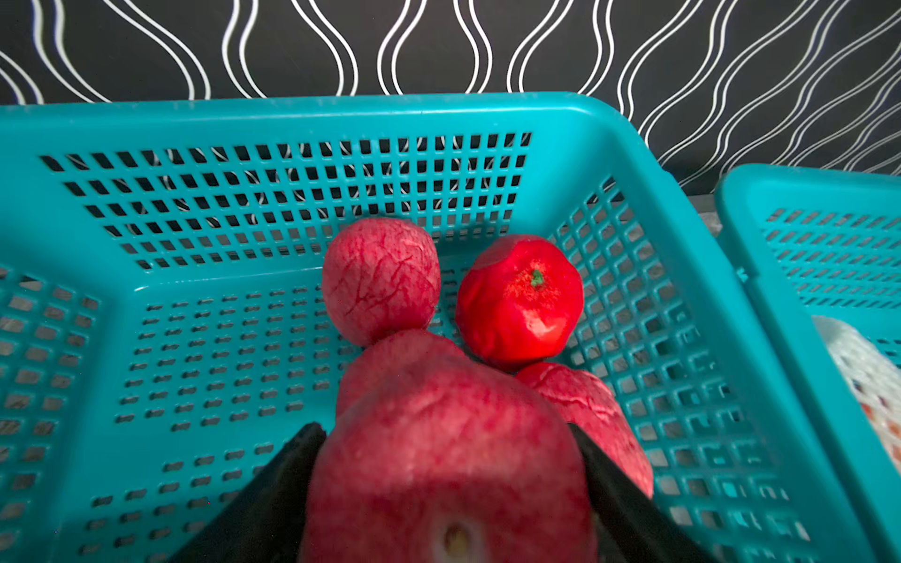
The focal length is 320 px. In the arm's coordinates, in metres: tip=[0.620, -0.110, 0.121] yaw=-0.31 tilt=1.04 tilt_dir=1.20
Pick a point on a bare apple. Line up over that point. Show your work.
Bare apple: at (448, 468)
Where the gripper would land: (444, 444)
Error right in the image: about -0.002 m
Error up in the image: about -0.006 m
Image right, in the arm's axes = (cos(yaw), sin(yaw)) = (cos(-0.31), sin(-0.31)) = (0.952, -0.305)
Image up, in the arm's axes = (-sin(yaw), cos(yaw)) = (0.305, 0.952)
Move = error right * image right + error up * image up = -0.002 * (0.952, -0.305) + (-0.006) * (0.305, 0.952) = (-0.004, -0.005) m
Target = tip + move = (0.620, -0.110) + (-0.004, -0.005) = (0.616, -0.115) m
Distance to move = sqrt((-0.004)^2 + (-0.005)^2) = 0.006 m
Lined up before moving (within 0.02 m)? 0.006 < 0.02, so yes
